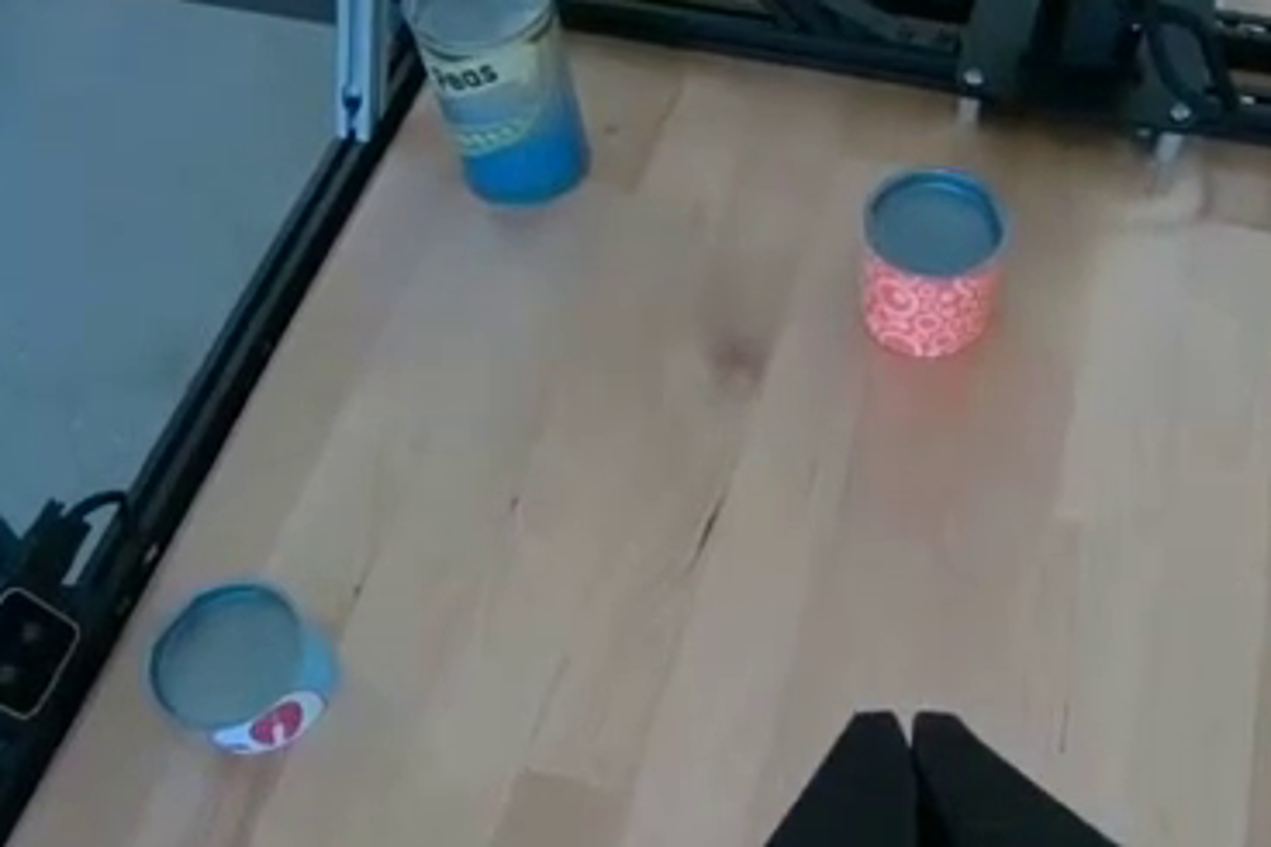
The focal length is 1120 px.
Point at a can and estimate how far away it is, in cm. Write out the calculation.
Location: (934, 233)
Edge pixels: (934, 171), (934, 354)
Size in the image = 354 − 171 = 183 px
True size ≈ 8.1 cm
Depth = focal length × true size ÷ size in the image = 1120 × 8.1 ÷ 183 = 49.6 cm
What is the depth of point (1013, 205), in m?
0.57
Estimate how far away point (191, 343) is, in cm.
157.1
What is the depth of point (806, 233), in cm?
56.6
